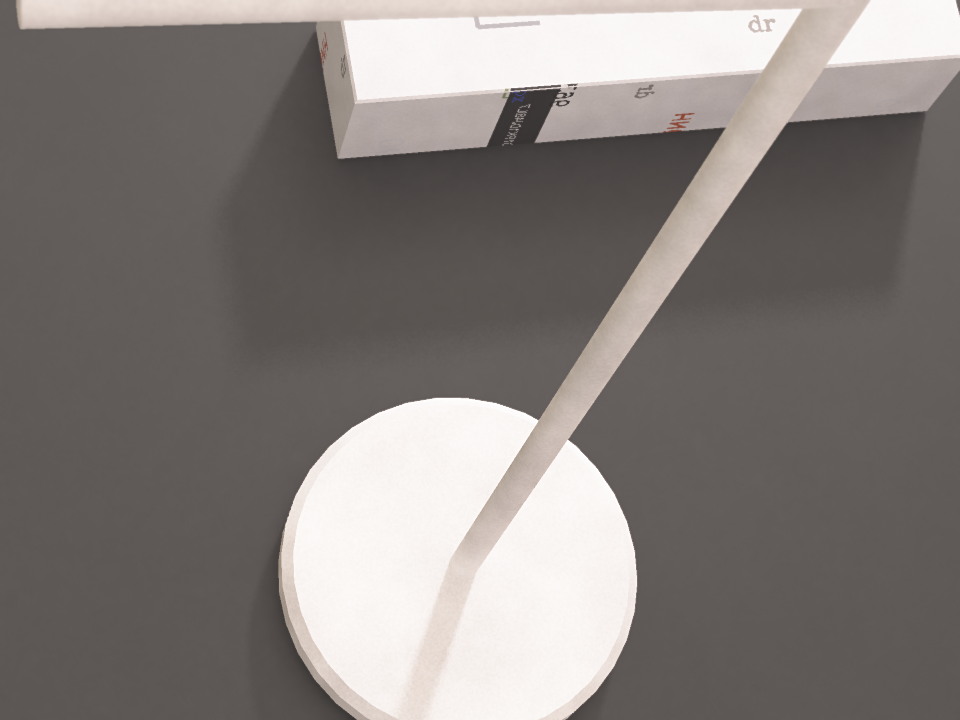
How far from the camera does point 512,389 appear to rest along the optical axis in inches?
28.20

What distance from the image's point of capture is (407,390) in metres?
0.710

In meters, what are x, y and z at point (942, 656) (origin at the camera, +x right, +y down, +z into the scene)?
(0.136, 0.087, 0.712)

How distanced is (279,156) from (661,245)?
284mm

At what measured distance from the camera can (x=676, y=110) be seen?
741 mm

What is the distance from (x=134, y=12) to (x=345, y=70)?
36.7cm

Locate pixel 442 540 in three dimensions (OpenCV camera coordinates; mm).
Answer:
(-11, 51, 681)

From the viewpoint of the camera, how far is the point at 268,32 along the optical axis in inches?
29.23

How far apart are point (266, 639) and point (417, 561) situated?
0.155 ft

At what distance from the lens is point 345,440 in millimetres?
688

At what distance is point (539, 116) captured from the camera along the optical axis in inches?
28.63

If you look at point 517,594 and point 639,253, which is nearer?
point 517,594

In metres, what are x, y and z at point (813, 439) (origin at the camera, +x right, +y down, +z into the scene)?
(0.100, 0.024, 0.729)

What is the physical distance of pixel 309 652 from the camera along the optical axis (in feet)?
2.183

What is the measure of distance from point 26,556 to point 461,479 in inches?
4.85

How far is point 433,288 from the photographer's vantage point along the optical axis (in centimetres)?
72.3

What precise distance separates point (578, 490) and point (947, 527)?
0.117m

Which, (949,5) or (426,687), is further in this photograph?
(949,5)

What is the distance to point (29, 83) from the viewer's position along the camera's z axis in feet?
2.368

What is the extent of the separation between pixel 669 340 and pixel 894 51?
11.1cm

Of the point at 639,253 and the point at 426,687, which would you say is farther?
the point at 639,253
